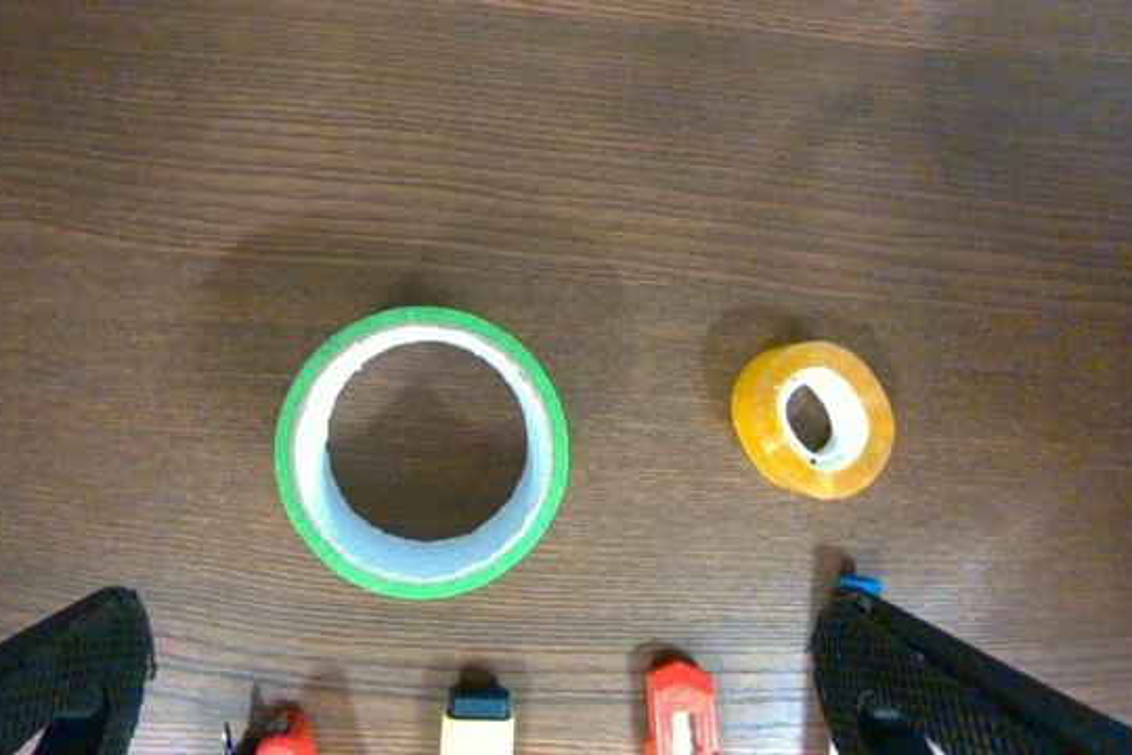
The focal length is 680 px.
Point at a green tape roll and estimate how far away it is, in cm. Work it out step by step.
Pixel: (401, 567)
Opposite edges: (318, 555), (526, 348)
Span in the image = sqrt((526 - 318)^2 + (555 - 348)^2) = 293 px
True span ≈ 9.0 cm
Depth = focal length * true span / span in the image = 680 * 9.0 / 293 = 20.9 cm
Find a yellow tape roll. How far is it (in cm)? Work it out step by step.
Pixel: (831, 472)
Opposite edges: (789, 347), (840, 499)
Span in the image = sqrt((840 - 789)^2 + (499 - 347)^2) = 160 px
True span ≈ 5.8 cm
Depth = focal length * true span / span in the image = 680 * 5.8 / 160 = 24.6 cm
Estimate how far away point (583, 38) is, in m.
0.267
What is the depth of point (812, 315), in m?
0.267
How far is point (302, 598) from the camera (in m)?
0.254
